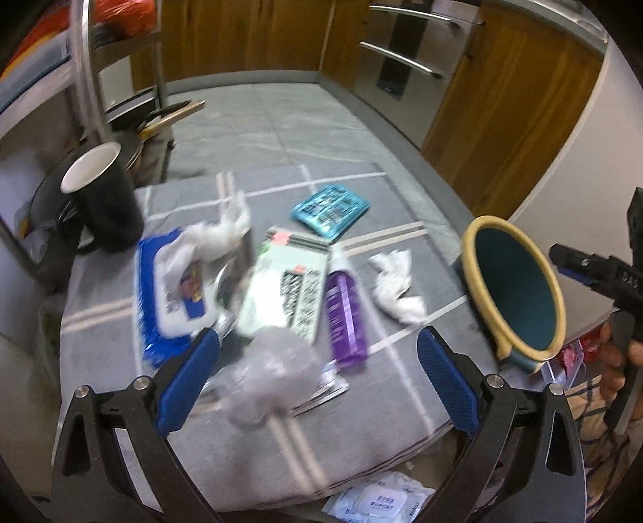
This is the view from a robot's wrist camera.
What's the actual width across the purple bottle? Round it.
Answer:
Around 3 centimeters
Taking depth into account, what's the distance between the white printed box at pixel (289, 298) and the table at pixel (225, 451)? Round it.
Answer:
Around 16 centimeters
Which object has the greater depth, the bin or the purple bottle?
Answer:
The bin
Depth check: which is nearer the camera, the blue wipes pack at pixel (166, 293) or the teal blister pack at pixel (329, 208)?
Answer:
The blue wipes pack
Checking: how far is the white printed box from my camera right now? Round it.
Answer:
Around 23 centimeters
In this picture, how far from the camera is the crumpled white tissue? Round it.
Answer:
Around 26 centimeters
